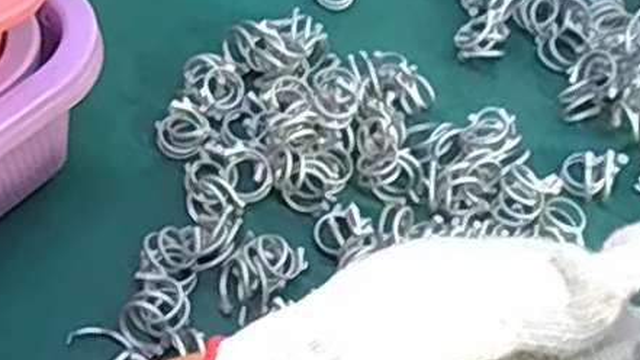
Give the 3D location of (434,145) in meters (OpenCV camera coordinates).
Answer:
(0.055, -0.016, 0.407)

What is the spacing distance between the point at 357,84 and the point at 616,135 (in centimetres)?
13.4

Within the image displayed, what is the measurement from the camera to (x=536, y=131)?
43.5cm

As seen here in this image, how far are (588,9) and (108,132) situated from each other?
258 millimetres

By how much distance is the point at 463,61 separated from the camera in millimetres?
452

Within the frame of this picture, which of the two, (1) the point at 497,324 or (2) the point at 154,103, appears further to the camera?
(2) the point at 154,103

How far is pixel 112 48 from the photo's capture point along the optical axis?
453 mm

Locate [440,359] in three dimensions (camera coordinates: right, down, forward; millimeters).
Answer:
(33, 49, 233)

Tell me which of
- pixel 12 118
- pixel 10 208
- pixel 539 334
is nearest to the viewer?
pixel 539 334

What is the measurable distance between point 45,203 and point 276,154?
0.110 meters

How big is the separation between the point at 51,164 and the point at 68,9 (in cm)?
8.4

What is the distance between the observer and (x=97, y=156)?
0.417 meters

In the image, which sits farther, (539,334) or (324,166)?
(324,166)

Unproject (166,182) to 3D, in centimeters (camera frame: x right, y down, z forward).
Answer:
(-7.5, 0.1, 41.5)

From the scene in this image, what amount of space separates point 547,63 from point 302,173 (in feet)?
0.499

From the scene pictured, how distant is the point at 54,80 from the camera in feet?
1.080

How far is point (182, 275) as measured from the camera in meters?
0.371

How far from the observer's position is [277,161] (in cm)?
40.0

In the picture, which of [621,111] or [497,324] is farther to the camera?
[621,111]

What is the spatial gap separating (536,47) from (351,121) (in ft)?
0.403

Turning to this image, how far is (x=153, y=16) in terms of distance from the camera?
18.56 inches

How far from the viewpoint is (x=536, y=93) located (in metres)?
0.448

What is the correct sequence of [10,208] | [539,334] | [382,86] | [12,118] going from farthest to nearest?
1. [382,86]
2. [10,208]
3. [12,118]
4. [539,334]
